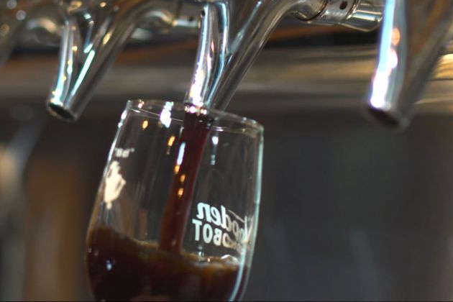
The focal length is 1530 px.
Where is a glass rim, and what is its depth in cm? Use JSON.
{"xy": [182, 108], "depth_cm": 67.6}
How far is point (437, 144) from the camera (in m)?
0.872
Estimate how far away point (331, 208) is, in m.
0.936
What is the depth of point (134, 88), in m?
1.042
